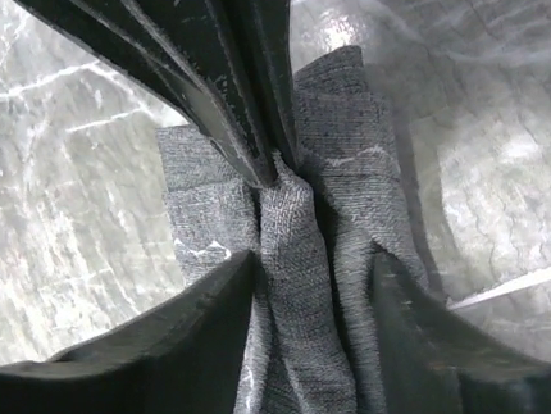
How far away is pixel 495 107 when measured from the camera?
5.73 inches

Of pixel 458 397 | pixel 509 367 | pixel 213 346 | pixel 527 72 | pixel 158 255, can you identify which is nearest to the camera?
pixel 458 397

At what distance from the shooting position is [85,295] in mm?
270

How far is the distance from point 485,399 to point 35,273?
297mm

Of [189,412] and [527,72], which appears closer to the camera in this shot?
[189,412]

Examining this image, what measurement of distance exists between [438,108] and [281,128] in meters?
0.061

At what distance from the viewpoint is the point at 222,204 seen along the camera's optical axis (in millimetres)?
163

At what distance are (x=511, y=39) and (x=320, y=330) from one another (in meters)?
0.103

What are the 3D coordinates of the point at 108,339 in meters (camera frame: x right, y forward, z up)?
(-0.028, 0.089, -0.022)

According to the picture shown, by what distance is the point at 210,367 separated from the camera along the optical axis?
9.3 centimetres

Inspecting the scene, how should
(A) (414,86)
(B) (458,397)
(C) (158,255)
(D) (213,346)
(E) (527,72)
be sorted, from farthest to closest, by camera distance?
(C) (158,255) > (A) (414,86) > (E) (527,72) > (D) (213,346) > (B) (458,397)

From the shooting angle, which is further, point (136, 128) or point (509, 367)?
point (136, 128)

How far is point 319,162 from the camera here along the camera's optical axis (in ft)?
0.495

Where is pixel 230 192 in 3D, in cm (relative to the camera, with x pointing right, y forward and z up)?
(-1.4, 16.0, 0.4)

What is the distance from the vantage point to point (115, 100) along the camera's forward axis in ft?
0.812

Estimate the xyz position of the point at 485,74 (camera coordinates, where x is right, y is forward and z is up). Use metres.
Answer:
(0.064, 0.147, 0.040)

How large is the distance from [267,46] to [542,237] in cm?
9.7

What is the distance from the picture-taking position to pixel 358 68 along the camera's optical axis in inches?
6.03

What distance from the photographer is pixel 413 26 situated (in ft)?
0.523

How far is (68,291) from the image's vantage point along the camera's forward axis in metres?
0.279

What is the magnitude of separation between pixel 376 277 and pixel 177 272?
0.126 m

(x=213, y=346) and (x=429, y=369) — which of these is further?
(x=213, y=346)

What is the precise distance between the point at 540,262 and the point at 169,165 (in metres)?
0.124
